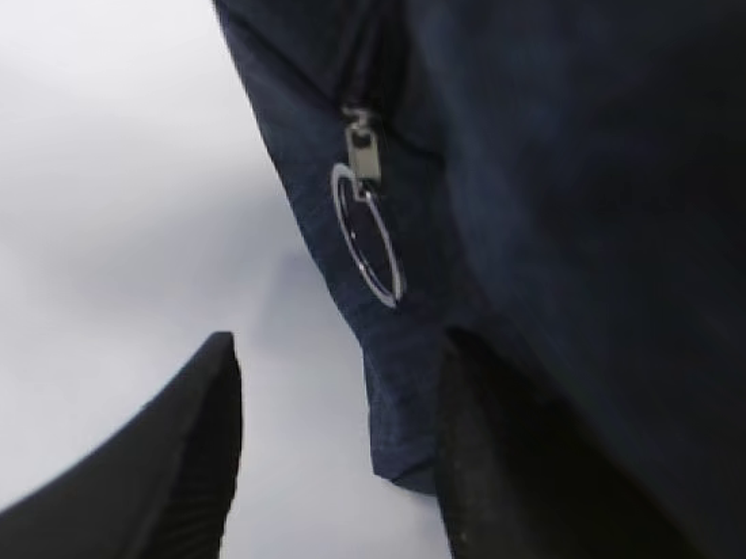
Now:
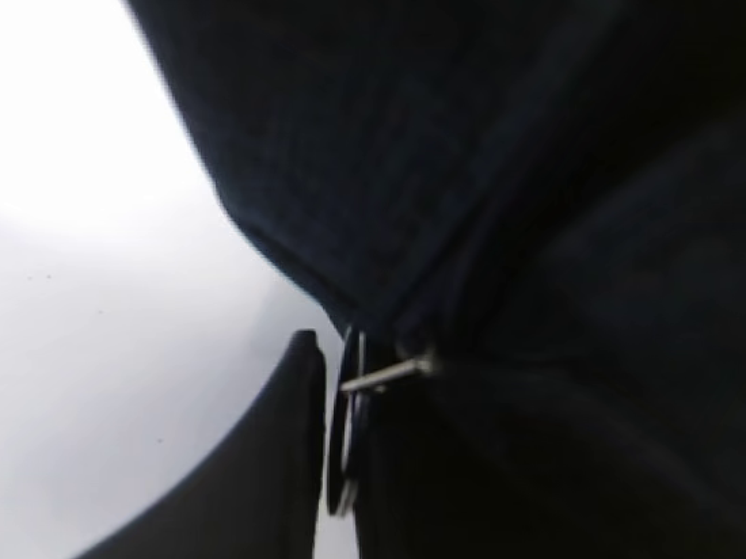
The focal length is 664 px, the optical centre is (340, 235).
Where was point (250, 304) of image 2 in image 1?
[245, 174]
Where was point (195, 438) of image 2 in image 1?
[199, 267]
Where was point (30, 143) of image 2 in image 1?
[52, 38]
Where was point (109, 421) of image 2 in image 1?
[126, 252]
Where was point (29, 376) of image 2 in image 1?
[56, 217]
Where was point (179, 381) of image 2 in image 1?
[186, 226]
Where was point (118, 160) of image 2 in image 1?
[132, 58]
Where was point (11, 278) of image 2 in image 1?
[37, 143]
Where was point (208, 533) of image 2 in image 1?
on the gripper
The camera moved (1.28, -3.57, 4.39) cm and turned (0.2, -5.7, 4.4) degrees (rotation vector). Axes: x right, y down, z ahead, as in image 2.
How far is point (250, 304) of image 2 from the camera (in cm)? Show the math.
Same point in image 1: (245, 174)
Lens distortion: small
Corrected for the turn = (245, 174) rotated by (-0.2, 5.7, -4.4) degrees = (307, 182)
Shift in y = 182 - 304 = -122 px
Pixels from centre = 182 - 235 = -53 px
Depth = (focal length × move down - pixels from centre × move ahead) / shift = (664 × (-3.57) - (-53) × 4.39) / (-122) = (-2370.48 - (-232.67)) / (-122) = -2137.81 / (-122) = 17.5 cm
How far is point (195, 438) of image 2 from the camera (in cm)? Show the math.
Same point in image 1: (199, 267)
Lens distortion: small
Corrected for the turn = (199, 267) rotated by (-0.2, 5.7, -4.4) degrees = (270, 277)
Shift in y = 277 - 438 = -161 px
Pixels from centre = 277 - 235 = 42 px
Depth = (focal length × move down - pixels from centre × move ahead) / shift = (664 × (-3.57) - 42 × 4.39) / (-161) = (-2370.48 - 184.38) / (-161) = -2554.86 / (-161) = 15.9 cm
